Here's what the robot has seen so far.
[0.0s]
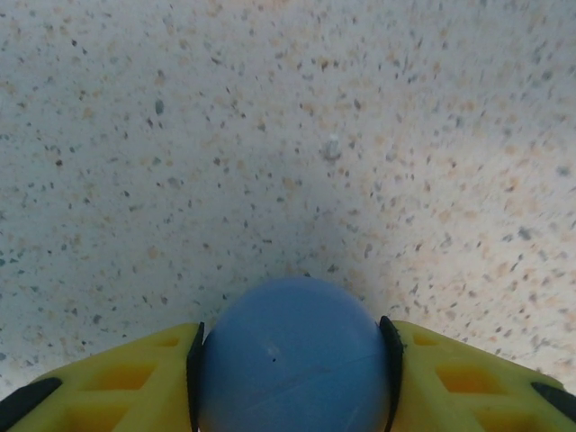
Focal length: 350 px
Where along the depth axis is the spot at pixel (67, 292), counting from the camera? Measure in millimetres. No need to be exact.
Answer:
121
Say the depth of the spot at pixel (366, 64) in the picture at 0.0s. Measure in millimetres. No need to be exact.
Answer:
127
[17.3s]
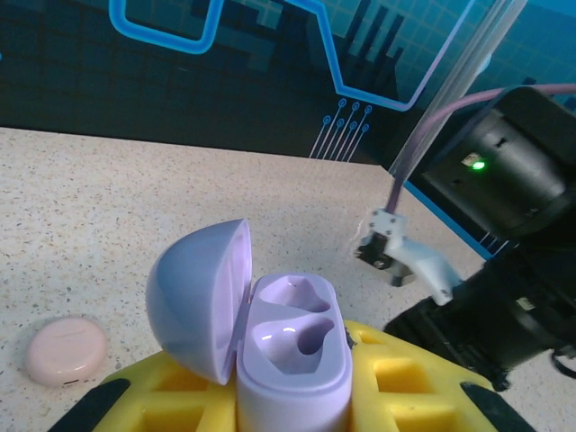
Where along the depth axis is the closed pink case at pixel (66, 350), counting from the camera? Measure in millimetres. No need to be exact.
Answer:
238
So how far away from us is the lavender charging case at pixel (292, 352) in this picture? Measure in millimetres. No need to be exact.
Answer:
68
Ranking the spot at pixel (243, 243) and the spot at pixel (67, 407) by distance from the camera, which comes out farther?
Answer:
spot at pixel (67, 407)
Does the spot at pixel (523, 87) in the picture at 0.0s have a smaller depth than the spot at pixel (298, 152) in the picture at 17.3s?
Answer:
yes
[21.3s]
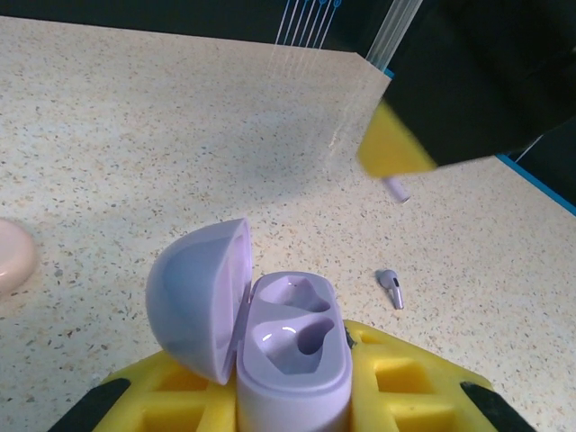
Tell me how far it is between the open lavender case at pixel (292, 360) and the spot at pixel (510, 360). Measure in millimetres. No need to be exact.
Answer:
286
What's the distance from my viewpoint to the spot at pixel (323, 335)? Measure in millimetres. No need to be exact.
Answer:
71
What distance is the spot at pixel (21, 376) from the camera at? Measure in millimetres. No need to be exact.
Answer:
162
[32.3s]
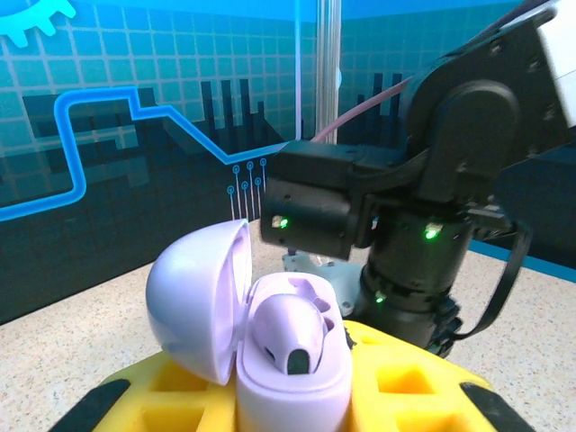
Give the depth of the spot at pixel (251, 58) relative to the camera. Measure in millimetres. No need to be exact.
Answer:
667
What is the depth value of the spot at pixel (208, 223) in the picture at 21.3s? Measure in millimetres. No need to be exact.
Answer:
268
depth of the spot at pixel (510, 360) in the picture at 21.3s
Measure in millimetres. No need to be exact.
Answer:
274
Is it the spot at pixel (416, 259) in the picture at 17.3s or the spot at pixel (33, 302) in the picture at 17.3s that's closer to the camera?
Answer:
spot at pixel (416, 259) in the picture at 17.3s
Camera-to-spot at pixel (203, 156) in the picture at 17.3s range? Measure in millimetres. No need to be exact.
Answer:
564
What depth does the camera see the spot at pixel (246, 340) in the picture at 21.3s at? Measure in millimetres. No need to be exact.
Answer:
63
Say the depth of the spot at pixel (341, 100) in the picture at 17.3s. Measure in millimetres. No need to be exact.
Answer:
666
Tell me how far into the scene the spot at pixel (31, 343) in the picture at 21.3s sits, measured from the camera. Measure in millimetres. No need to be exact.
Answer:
172
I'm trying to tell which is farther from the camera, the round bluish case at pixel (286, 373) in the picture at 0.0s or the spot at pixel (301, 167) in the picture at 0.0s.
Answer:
spot at pixel (301, 167) in the picture at 0.0s
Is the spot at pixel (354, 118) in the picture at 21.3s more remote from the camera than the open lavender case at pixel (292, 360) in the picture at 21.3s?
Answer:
yes
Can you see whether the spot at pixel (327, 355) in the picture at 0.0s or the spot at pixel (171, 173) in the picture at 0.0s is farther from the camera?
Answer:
spot at pixel (171, 173) in the picture at 0.0s
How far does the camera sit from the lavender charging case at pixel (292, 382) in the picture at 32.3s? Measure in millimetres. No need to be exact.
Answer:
53
